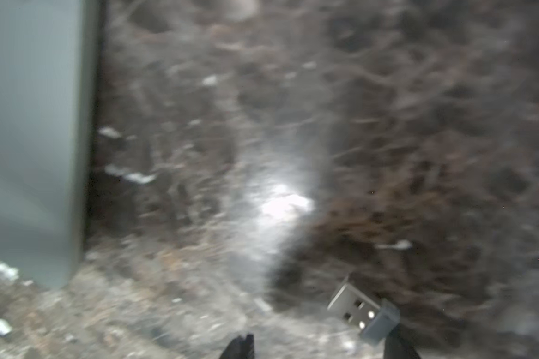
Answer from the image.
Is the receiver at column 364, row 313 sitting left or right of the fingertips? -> Right.
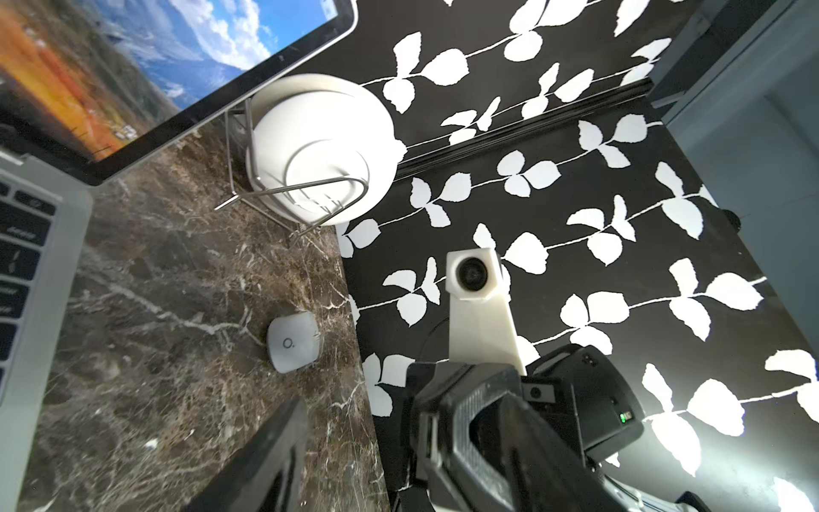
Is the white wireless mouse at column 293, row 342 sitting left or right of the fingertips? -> Left.
